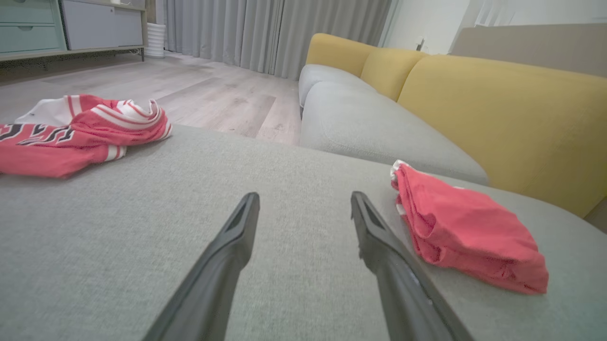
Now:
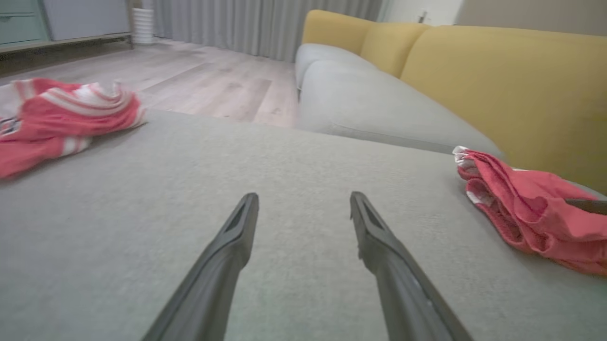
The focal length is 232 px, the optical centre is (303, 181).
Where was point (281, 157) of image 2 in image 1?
[287, 170]
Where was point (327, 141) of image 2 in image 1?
[326, 158]
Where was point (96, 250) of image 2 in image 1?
[143, 236]
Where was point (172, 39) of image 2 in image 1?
[182, 53]
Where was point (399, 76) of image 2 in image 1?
[396, 99]
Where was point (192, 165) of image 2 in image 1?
[214, 173]
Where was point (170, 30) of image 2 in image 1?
[180, 44]
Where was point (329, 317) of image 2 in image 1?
[322, 293]
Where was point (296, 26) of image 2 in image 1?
[301, 47]
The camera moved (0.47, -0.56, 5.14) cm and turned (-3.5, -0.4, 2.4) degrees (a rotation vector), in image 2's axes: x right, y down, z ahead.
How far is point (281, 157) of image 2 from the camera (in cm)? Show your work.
Same point in image 1: (287, 170)
Lens distortion: small
Without the rotation = (287, 170) rotated by (3.5, 0.4, -2.4) degrees = (288, 156)
Disparity in x = 288 - 281 = 7 px, too small to triangulate
Estimated depth: about 29.0 cm
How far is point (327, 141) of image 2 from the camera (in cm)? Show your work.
Same point in image 1: (326, 158)
Lens distortion: small
Without the rotation = (326, 158) rotated by (3.5, 0.4, -2.4) degrees = (327, 143)
Disparity in y = 143 - 141 = 2 px, too small to triangulate
Estimated depth: about 36.9 cm
